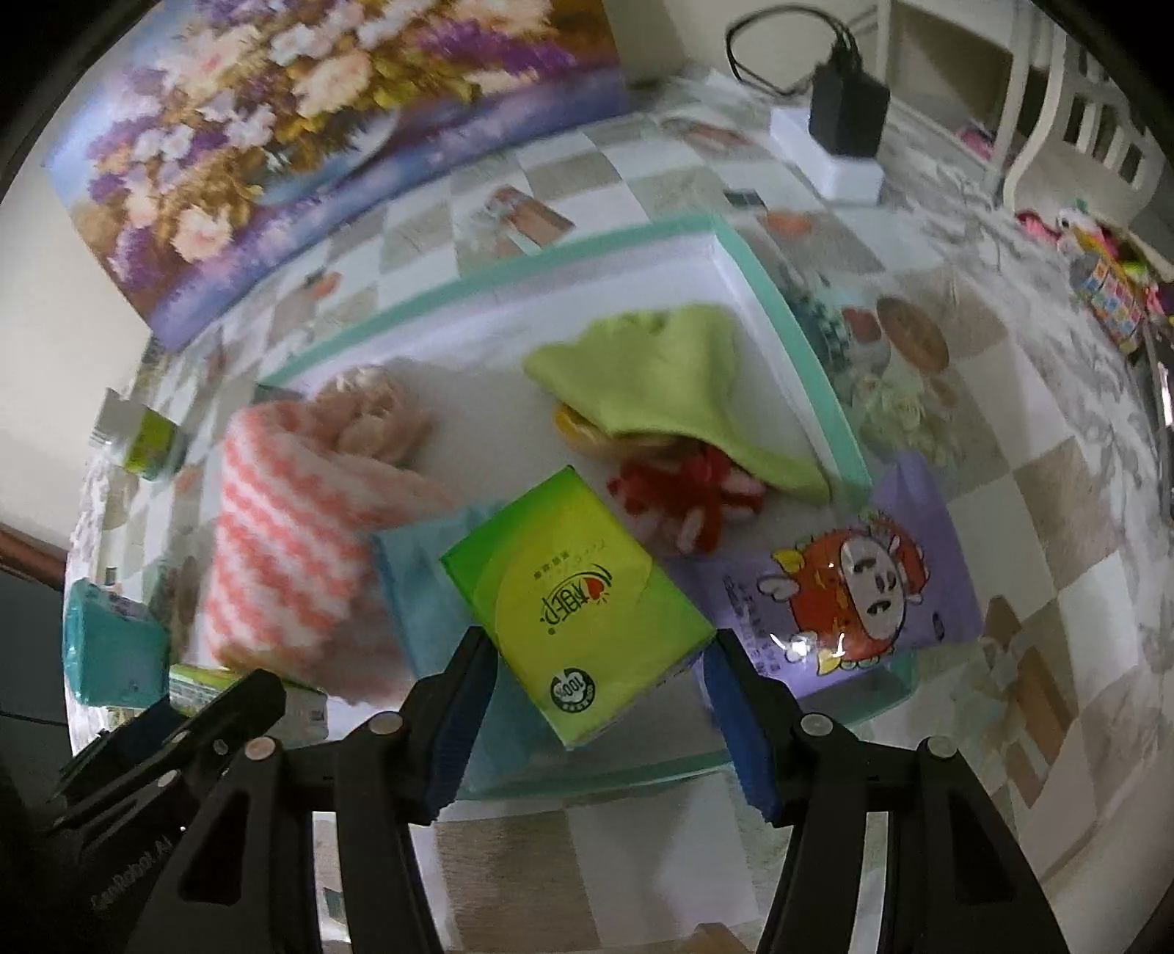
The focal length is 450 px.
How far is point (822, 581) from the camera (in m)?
0.121
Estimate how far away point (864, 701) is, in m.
0.119
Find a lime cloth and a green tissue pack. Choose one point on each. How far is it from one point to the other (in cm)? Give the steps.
Lime cloth: pixel (642, 372), depth ≈ 16.0 cm
Green tissue pack: pixel (588, 624), depth ≈ 10.6 cm
Gap across the image ≈ 8.1 cm
Depth gap = 16.0 - 10.6 = 5.4 cm
Distance = sqrt(gap across the image^2 + depth gap^2) = sqrt(8.1^2 + 5.4^2) = 9.7 cm
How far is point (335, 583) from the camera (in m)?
0.144
